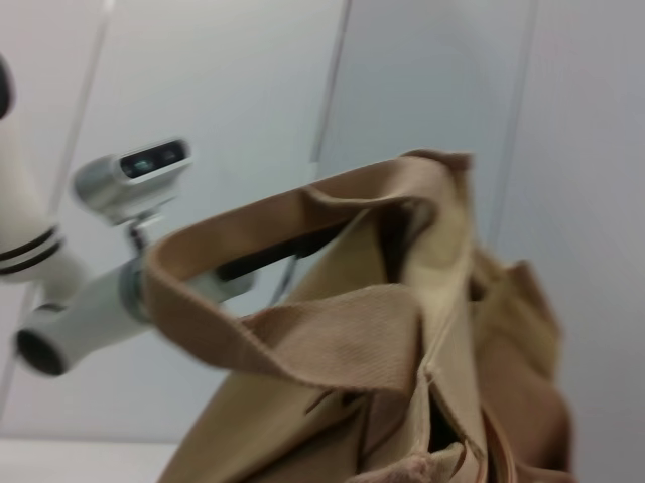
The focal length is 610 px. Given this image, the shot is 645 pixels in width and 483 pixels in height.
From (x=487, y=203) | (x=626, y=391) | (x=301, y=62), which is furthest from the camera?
(x=301, y=62)

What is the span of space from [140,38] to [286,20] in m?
0.26

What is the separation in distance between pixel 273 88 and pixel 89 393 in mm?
546

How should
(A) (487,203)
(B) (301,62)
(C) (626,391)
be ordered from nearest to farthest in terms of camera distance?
(C) (626,391) → (A) (487,203) → (B) (301,62)

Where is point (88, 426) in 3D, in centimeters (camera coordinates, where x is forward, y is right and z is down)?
(84.9, -33.2, 25.3)

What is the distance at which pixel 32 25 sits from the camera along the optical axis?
0.78m

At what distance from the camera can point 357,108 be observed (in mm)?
992

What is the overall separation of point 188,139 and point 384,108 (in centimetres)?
30.3

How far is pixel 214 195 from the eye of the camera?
95.3 centimetres

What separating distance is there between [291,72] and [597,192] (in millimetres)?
551

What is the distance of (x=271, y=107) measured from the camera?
39.68 inches

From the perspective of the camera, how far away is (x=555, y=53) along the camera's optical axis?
29.22 inches

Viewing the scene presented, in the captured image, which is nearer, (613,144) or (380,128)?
(613,144)

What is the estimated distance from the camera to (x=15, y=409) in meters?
0.79

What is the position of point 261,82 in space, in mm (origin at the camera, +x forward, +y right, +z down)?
(993, -110, -262)

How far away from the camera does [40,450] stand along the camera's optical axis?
2.535ft

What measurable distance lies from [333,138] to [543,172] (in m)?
0.39

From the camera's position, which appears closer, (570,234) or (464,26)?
(570,234)

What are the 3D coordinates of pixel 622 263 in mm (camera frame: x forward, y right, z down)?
(649, 308, 21)

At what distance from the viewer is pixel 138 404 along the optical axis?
88.8cm

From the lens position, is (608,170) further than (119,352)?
No

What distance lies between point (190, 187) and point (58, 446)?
397mm

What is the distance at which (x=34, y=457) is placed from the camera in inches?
29.47
